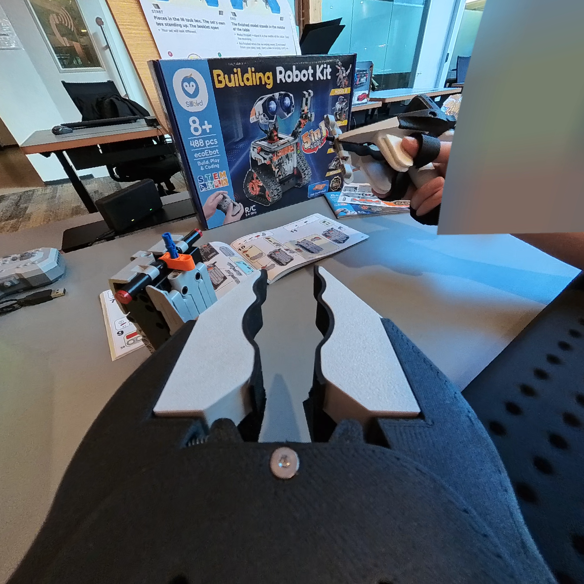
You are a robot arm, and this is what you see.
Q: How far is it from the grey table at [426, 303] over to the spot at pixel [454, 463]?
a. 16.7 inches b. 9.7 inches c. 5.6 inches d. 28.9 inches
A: b
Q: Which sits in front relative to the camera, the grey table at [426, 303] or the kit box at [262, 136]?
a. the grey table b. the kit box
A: a
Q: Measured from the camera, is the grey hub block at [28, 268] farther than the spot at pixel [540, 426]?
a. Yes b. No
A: a
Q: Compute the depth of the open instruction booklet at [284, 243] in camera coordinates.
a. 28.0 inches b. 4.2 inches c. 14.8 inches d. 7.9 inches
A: c
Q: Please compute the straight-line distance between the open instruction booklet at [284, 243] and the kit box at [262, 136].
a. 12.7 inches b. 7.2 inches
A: b
